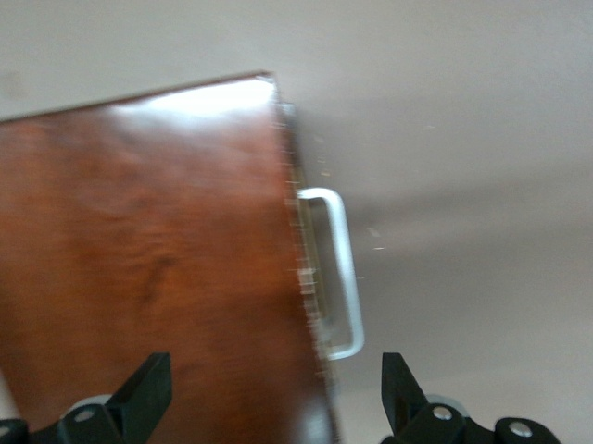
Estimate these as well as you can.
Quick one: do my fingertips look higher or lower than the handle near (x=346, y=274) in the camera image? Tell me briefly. In the camera image, the fingertips appear lower than the handle near (x=346, y=274).
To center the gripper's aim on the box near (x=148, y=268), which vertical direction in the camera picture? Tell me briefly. Up, in its own frame.
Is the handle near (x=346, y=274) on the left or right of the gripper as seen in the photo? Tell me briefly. Right, as far as I can tell.
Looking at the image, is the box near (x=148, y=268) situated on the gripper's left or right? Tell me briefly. Pretty sure it's left.
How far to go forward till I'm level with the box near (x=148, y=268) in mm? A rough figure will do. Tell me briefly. 103 mm in the pointing direction.
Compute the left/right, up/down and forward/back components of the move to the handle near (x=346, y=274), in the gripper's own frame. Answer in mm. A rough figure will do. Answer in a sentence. It's 74 mm to the right, 32 mm down and 323 mm forward in the gripper's frame.
